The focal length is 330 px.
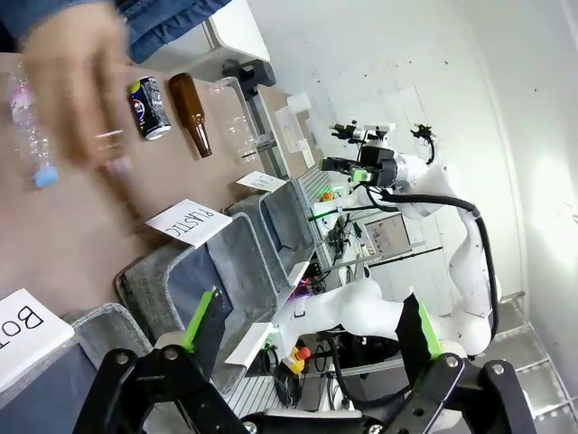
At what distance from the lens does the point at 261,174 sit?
87.2cm

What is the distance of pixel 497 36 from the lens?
218.8cm

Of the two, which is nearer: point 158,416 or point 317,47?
point 158,416

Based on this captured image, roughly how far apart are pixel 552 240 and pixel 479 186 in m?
1.008

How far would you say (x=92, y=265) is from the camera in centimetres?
38.6

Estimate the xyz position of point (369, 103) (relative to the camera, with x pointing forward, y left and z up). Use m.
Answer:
(3.173, -0.832, 1.223)

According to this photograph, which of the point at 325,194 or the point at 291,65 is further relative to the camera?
the point at 291,65

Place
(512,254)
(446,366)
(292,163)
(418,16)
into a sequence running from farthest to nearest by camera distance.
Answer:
(512,254) > (418,16) > (292,163) > (446,366)

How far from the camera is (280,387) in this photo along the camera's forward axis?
99.2 cm

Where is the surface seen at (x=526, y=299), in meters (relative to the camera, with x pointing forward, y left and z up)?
(2.991, -2.711, -0.889)

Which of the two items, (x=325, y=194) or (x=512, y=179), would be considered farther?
(x=512, y=179)

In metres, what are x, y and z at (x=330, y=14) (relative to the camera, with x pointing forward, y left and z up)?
(2.950, -0.428, 2.182)

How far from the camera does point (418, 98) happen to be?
9.831 feet

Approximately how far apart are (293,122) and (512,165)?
2345 millimetres

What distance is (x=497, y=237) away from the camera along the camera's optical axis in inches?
122.30

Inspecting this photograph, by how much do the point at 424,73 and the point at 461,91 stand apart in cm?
42.3

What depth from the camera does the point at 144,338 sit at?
328 millimetres

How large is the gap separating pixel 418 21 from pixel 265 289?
129.75 inches

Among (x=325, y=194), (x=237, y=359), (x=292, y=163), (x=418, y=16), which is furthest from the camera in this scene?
(x=418, y=16)

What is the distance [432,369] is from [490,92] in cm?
357.5

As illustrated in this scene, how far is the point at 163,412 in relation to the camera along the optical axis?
35.9cm

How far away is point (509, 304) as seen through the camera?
3273 millimetres

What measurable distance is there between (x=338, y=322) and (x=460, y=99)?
2.935 meters
